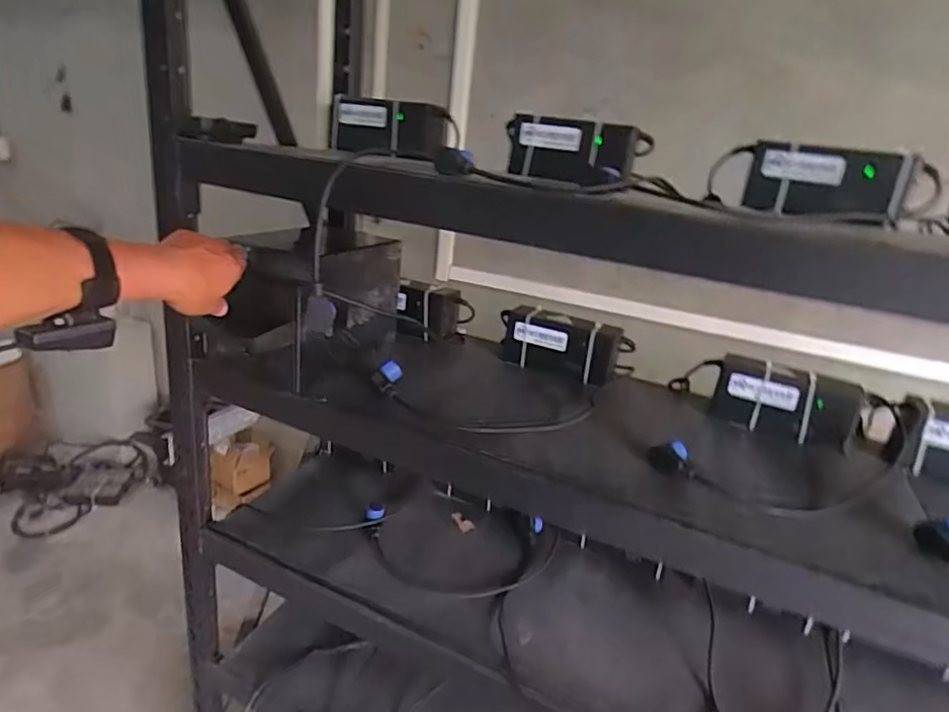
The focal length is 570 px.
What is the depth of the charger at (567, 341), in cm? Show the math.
Endpoints: (500, 315), (635, 348)
Real span ~ 23.0 cm
Apparent span = sqrt((635 - 500)**2 + (348 - 315)**2) = 139 px
Depth = focal length * real span / apparent span = 570 * 23.0 / 139 = 94.3 cm
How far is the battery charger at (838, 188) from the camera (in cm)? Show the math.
Endpoints: (748, 176), (909, 191)
Real span ~ 19.9 cm
Apparent span = sqrt((909 - 748)**2 + (191 - 176)**2) = 162 px
Depth = focal length * real span / apparent span = 570 * 19.9 / 162 = 70.0 cm
